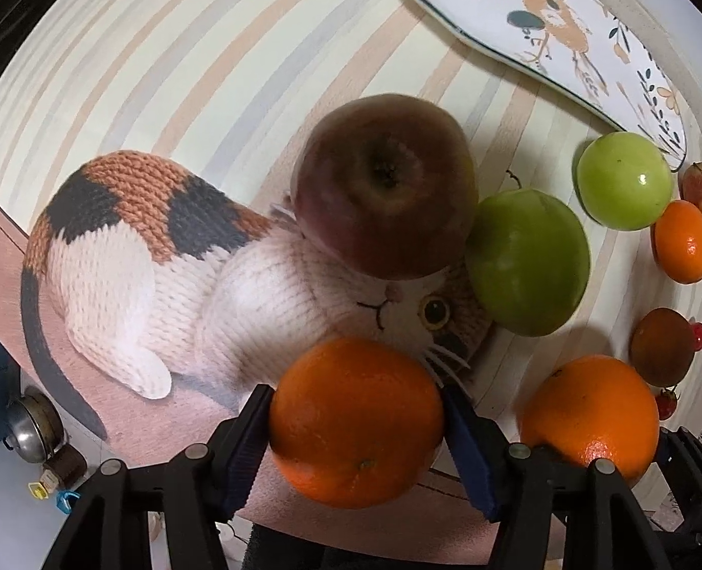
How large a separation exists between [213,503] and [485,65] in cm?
21.6

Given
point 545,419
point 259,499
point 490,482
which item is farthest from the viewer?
point 259,499

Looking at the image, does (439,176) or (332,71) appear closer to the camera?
(439,176)

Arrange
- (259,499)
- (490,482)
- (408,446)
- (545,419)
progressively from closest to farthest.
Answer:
(490,482) < (408,446) < (545,419) < (259,499)

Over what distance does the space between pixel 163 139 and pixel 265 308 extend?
96 millimetres

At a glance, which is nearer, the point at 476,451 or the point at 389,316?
the point at 476,451

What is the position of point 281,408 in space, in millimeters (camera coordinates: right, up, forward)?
(-23, -39, 94)

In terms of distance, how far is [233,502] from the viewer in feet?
0.20

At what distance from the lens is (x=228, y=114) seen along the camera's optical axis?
120mm

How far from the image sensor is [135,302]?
12.0 cm

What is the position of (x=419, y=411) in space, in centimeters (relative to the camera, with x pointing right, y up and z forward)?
(2.2, -4.0, 9.2)

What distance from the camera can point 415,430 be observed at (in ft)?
0.29

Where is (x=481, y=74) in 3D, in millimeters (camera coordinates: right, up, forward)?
(69, 115, 130)

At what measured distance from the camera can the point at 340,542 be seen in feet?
0.44

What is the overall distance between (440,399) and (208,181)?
0.420ft

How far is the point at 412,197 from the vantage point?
0.08 meters

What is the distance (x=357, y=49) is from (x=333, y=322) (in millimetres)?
133

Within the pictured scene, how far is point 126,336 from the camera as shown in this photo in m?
0.12

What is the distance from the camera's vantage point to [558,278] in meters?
0.09

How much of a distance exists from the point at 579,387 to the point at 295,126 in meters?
0.17

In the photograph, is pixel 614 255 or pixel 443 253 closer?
pixel 443 253

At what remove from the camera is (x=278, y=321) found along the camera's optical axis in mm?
127

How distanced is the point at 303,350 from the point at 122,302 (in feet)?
0.30
